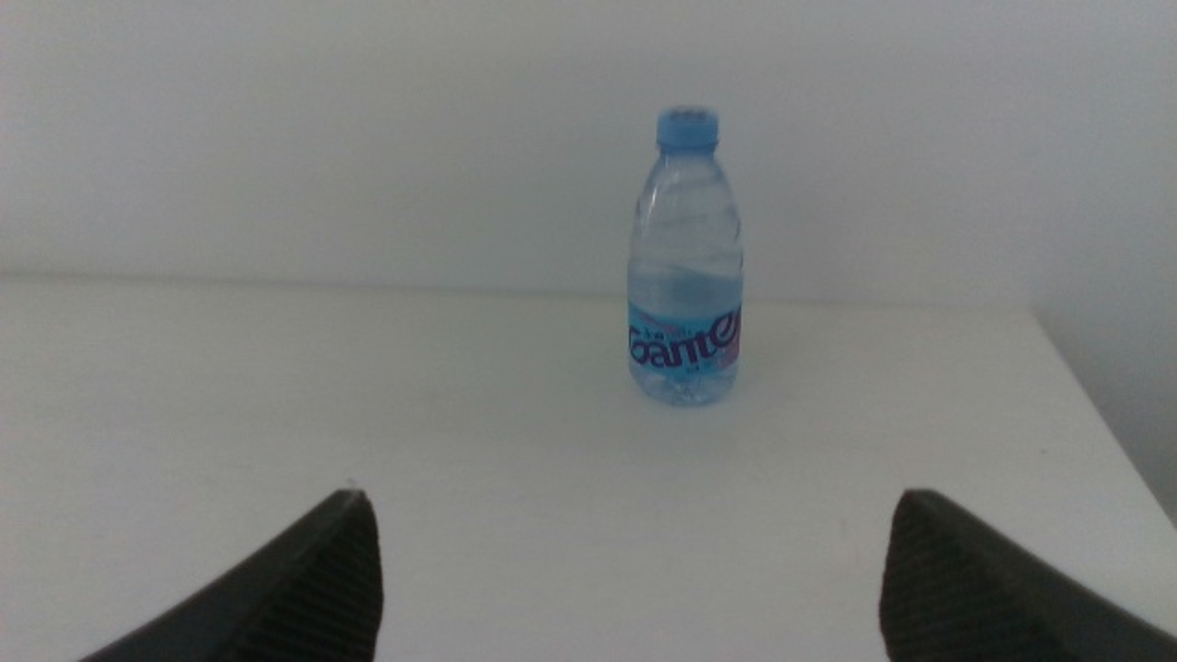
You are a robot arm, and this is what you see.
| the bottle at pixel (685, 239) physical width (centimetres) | 6.0 |
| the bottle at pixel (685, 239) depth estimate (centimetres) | 43.0 |
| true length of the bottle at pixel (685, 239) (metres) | 0.164 |
